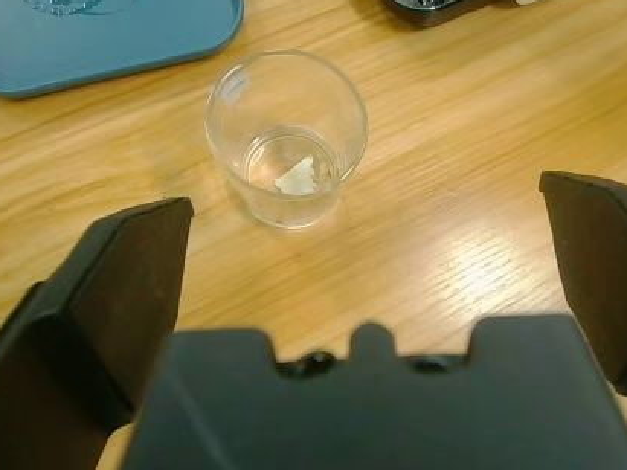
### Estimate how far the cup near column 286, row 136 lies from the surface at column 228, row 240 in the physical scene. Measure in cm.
~7.5cm

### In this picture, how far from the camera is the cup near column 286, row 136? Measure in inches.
~11.4in

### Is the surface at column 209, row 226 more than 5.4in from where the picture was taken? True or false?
True

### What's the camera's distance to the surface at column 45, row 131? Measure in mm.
~282mm

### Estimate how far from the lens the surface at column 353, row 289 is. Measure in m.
~0.273m

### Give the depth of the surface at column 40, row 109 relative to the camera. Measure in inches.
~11.2in

